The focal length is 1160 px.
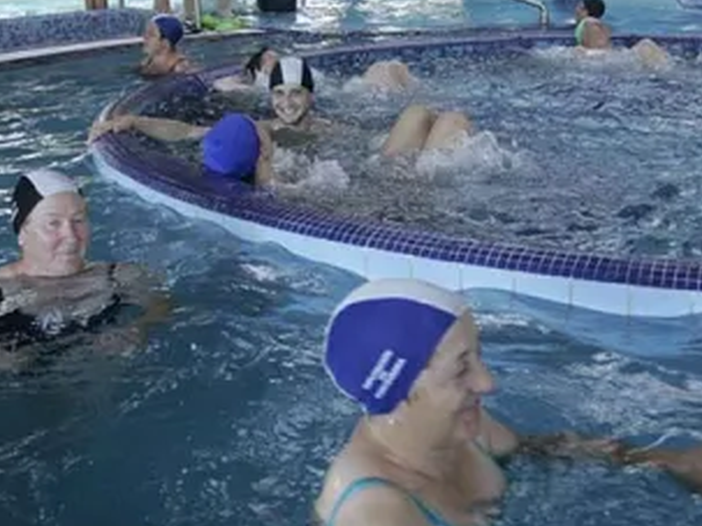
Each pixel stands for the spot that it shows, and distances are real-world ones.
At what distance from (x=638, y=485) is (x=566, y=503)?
0.66ft

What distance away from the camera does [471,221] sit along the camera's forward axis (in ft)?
16.9

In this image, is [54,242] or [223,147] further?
[223,147]

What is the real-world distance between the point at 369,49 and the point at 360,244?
5324 millimetres

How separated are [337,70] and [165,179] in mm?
4230

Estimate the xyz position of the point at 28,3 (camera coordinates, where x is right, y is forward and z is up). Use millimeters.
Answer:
(-3682, 13434, 2965)

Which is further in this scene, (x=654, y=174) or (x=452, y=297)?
(x=654, y=174)

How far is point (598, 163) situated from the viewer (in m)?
6.18

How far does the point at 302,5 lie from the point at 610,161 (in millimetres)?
8781

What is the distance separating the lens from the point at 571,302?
402 centimetres

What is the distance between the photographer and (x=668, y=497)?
270cm

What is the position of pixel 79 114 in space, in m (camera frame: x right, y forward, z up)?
(-1.84, 7.94, 1.00)

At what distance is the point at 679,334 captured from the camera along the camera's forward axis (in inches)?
149

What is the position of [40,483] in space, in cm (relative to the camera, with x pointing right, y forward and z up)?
(-79, 296, -56)

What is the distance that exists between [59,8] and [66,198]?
991 cm

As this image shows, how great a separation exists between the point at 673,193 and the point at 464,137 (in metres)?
1.06

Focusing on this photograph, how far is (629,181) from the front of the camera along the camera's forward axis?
5.79 metres

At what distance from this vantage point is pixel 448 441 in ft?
7.07

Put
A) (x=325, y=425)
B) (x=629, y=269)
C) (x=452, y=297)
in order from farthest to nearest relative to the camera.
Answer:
(x=629, y=269) → (x=325, y=425) → (x=452, y=297)

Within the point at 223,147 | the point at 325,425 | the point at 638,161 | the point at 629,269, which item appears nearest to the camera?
the point at 325,425

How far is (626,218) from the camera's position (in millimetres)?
5194

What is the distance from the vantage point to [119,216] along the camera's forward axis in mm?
5368
